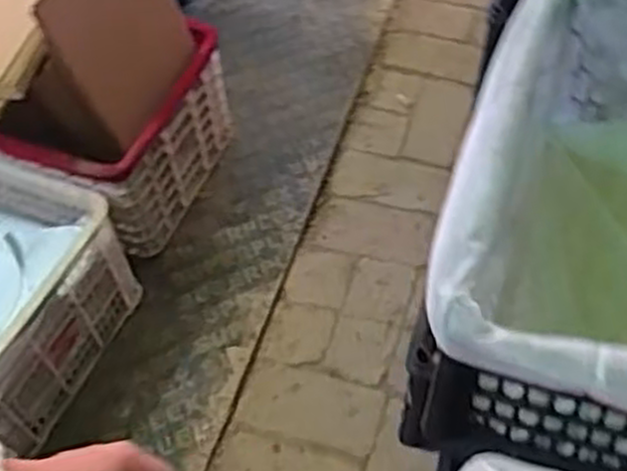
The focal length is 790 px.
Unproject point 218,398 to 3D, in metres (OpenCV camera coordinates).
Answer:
(-0.146, 0.261, 1.380)

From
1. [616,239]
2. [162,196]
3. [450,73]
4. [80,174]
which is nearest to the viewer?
[616,239]

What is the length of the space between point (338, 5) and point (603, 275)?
1.151m

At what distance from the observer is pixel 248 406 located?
138.9cm

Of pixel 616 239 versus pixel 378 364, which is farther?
pixel 378 364

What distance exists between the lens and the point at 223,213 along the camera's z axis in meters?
1.570

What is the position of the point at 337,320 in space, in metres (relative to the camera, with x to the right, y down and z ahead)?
(0.049, 0.147, 1.438)

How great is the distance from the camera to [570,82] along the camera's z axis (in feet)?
2.930

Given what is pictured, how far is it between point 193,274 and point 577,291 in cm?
83.5

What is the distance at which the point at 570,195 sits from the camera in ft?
2.943

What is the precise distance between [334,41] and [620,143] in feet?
3.144

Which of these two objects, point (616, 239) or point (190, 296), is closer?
point (616, 239)

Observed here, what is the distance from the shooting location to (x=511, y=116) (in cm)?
68.5

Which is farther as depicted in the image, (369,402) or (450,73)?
(450,73)

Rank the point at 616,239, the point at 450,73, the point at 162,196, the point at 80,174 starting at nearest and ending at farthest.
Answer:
the point at 616,239 → the point at 80,174 → the point at 162,196 → the point at 450,73

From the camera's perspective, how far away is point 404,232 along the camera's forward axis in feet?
4.937

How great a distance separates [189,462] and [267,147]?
1.970 ft

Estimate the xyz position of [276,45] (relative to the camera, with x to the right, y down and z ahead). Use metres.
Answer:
(-0.079, -0.429, 1.768)

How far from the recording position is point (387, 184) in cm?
157.9

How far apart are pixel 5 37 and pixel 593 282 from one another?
103.8 cm

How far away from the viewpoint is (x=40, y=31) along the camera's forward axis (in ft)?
3.763

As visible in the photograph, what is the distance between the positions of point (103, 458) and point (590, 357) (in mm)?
334

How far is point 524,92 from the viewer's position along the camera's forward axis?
692 mm
